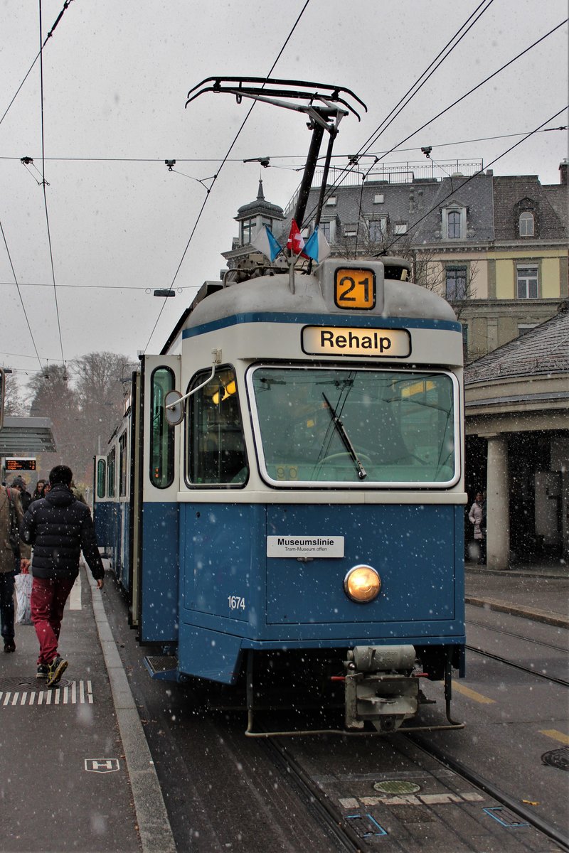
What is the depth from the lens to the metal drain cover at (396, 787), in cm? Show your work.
Edge pixels: (373, 787), (420, 787)
Physical span across the line of sight ≈ 27.1 cm
Apparent span = 420 - 373 = 47 px
Focal length ≈ 950 px
Depth = focal length * physical span / apparent span = 950 * 27.1 / 47 = 547.8 cm
